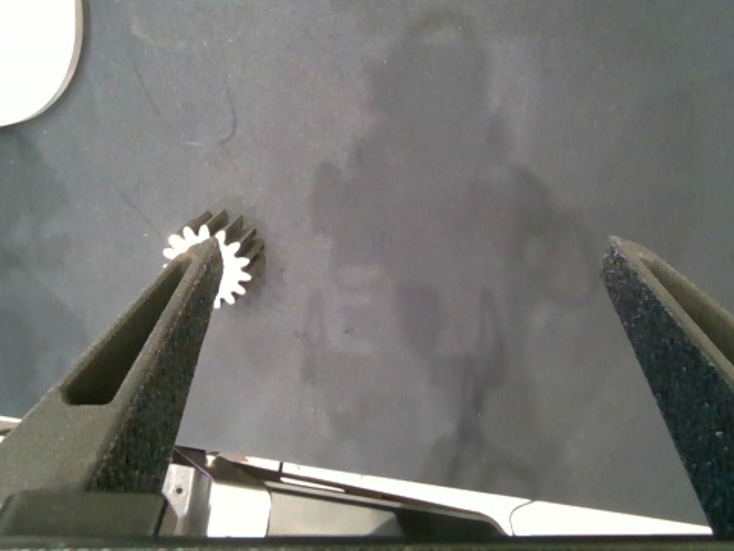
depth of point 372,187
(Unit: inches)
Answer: 11.1 in.
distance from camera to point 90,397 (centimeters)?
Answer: 8.2 cm.
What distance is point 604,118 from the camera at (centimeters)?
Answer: 25.6 cm.
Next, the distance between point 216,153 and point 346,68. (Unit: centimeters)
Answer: 8.8 cm.
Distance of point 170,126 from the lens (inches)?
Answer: 10.9 in.
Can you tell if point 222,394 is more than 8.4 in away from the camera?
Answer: Yes.
